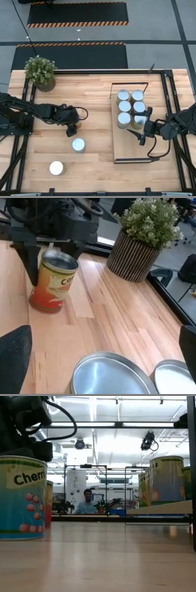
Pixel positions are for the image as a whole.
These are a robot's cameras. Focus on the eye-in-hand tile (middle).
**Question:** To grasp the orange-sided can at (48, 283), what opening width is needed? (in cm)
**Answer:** roughly 5.9 cm

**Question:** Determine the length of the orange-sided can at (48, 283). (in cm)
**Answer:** Looks like 11.5 cm.

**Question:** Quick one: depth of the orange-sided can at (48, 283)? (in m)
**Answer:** Looks like 0.393 m.

